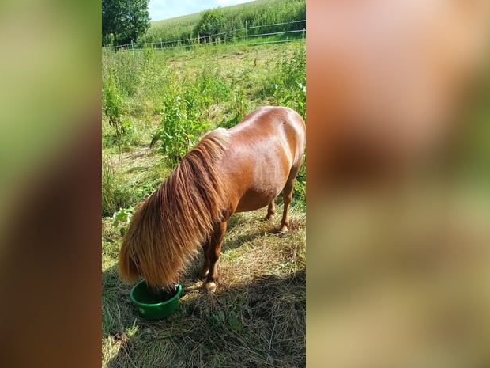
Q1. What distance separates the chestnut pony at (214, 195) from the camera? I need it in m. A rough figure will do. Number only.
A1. 2.21

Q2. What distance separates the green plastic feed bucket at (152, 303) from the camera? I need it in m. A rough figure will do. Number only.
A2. 2.29

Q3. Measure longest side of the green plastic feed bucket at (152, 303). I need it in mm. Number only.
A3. 289

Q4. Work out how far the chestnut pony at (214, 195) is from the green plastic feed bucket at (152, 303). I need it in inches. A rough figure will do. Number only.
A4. 30

